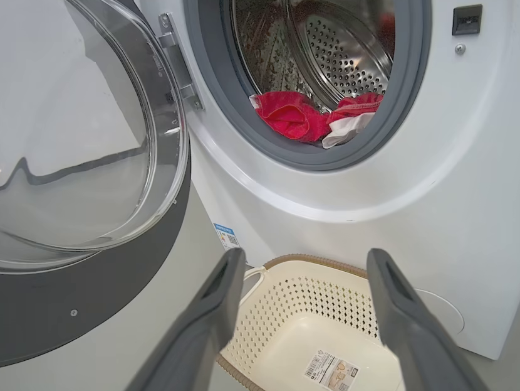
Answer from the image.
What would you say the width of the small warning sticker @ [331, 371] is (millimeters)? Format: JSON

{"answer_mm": 53}

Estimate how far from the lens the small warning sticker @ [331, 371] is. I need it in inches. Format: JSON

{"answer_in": 21.1}

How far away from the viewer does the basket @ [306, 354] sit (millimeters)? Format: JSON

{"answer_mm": 573}

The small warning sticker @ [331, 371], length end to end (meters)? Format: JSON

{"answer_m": 0.081}

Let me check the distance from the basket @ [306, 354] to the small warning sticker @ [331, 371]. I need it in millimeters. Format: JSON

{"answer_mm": 59}

